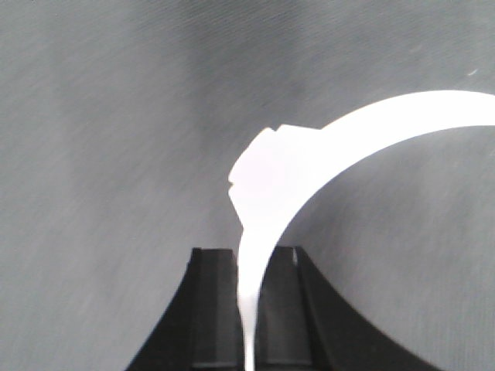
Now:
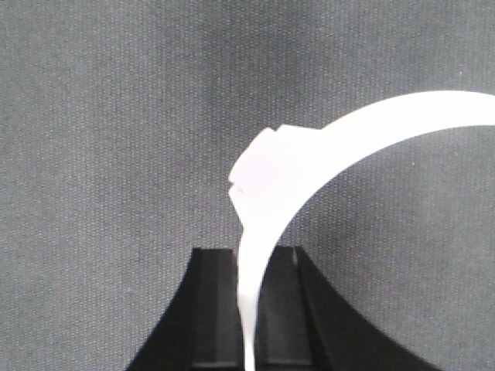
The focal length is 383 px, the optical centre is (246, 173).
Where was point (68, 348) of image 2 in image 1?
[60, 348]
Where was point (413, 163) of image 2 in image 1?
hidden
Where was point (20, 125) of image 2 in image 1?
out of view
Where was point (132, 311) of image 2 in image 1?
[124, 310]
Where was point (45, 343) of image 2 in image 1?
[36, 344]
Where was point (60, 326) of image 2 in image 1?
[51, 327]
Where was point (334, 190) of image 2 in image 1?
hidden
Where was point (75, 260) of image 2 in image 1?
[63, 261]
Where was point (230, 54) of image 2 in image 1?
[218, 51]
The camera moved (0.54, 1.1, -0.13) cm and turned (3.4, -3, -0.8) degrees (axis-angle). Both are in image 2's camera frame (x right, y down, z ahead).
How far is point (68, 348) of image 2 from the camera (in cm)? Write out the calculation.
Match in image 1: (60, 348)
Lens distortion: small
Without the rotation = (60, 348) rotated by (-3.4, 3, 0.8) degrees = (77, 369)
Disparity in y = 369 - 348 = 21 px
Pixels from centre = 369 - 173 = 196 px
Depth = (focal length · move down - pixels from centre · move ahead) / disparity = (383 · 1.1 - 196 · (-0.13)) / 21 = (421.3 - (-25.48)) / 21 = 446.78 / 21 = 21.3 cm
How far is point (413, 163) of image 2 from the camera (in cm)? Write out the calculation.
Match in image 1: hidden, so can't triangulate
Estimated depth ≈ 18.9 cm
